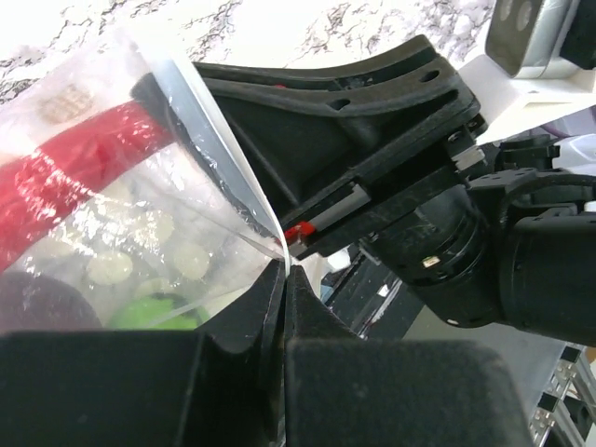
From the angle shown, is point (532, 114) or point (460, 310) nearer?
point (532, 114)

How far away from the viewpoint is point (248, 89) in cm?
13.9

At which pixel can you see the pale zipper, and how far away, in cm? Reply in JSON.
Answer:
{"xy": [223, 149], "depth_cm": 14.6}

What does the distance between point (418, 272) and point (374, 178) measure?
6.5 cm

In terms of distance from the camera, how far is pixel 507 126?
140mm

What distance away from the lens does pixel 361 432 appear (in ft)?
0.091

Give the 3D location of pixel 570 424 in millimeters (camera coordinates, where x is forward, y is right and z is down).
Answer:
(705, 527, 383)

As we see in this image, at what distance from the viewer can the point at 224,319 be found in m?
0.086

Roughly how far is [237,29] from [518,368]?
0.676 metres

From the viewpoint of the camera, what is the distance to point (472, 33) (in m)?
0.533

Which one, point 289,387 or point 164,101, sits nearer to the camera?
point 289,387

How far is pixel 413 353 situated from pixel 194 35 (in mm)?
365

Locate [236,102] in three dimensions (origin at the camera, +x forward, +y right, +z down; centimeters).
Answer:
(14.3, -2.5, -4.9)

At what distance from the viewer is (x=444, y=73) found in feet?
0.407

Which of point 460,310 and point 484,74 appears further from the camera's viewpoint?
point 460,310

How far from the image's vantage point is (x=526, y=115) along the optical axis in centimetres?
13.8

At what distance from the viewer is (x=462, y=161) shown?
12.8 cm

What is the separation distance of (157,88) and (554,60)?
14.7 cm
